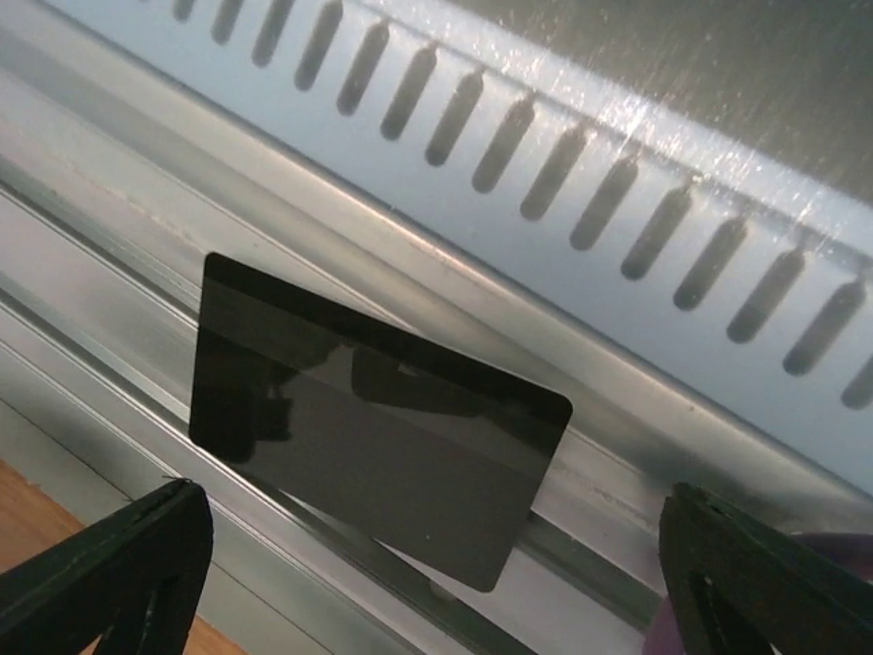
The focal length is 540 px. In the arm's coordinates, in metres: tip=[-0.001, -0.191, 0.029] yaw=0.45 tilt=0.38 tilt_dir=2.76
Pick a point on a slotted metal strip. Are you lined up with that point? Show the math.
Slotted metal strip: at (574, 206)
Going straight down, the gripper lands at: (461, 466)
Gap right in the image ≈ 0.021 m
Gap up in the image ≈ 0.054 m
Image right, in the arm's axes = (cos(yaw), sin(yaw)) = (cos(0.45), sin(0.45)) = (0.900, 0.435)
Image up, in the arm's axes = (-sin(yaw), cos(yaw)) = (-0.435, 0.900)
Move = gap right × image right + gap up × image up = 0.021 × (0.900, 0.435) + 0.054 × (-0.435, 0.900) = (-0.005, 0.058) m
Target = tip + move = (-0.001, -0.191) + (-0.005, 0.058) = (-0.006, -0.133) m
Distance to move = √((-0.005)² + 0.058²) = 0.058 m
Lined up (within 0.02 m)? 0.058 ≥ 0.02, so no
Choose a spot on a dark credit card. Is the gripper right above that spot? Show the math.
Dark credit card: at (375, 438)
Going straight down, the gripper lands at: (461, 466)
Gap right in the image ≈ -0.021 m
Gap up in the image ≈ 0.003 m
Image right, in the arm's axes = (cos(yaw), sin(yaw)) = (cos(0.45), sin(0.45)) = (0.900, 0.435)
Image up, in the arm's axes = (-sin(yaw), cos(yaw)) = (-0.435, 0.900)
Move = gap right × image right + gap up × image up = -0.021 × (0.900, 0.435) + 0.003 × (-0.435, 0.900) = (-0.020, -0.006) m
Target = tip + move = (-0.001, -0.191) + (-0.020, -0.006) = (-0.021, -0.197) m
Distance to move = √((-0.020)² + (-0.006)²) = 0.021 m
Lined up (within 0.02 m)? 0.021 ≥ 0.02, so no
